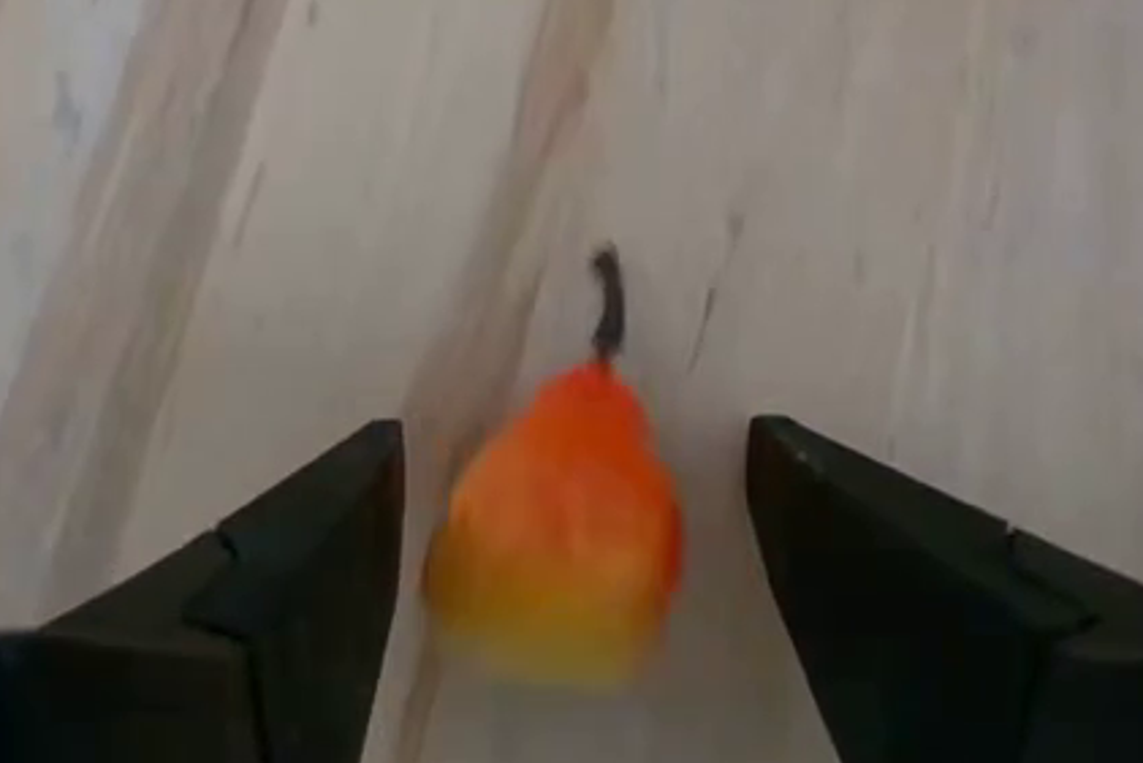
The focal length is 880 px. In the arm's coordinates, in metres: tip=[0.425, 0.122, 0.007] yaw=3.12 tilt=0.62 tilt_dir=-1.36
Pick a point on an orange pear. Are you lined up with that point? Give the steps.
Orange pear: pixel (557, 522)
Spot straight below the gripper: (575, 455)
Error right in the image ≈ -0.001 m
Error up in the image ≈ -0.009 m
Image right, in the arm's axes = (cos(yaw), sin(yaw)) = (cos(3.12), sin(3.12)) = (-1.000, 0.022)
Image up, in the arm's axes = (-sin(yaw), cos(yaw)) = (-0.022, -1.000)
Move = error right × image right + error up × image up = -0.001 × (-1.000, 0.022) + (-0.009) × (-0.022, -1.000) = (0.001, 0.009) m
New position = tip + move = (0.425, 0.122) + (0.001, 0.009) = (0.426, 0.131) m
Length of the move = √(0.001² + 0.009²) = 0.009 m
Lined up (within 0.02 m)? 0.009 < 0.02, so yes
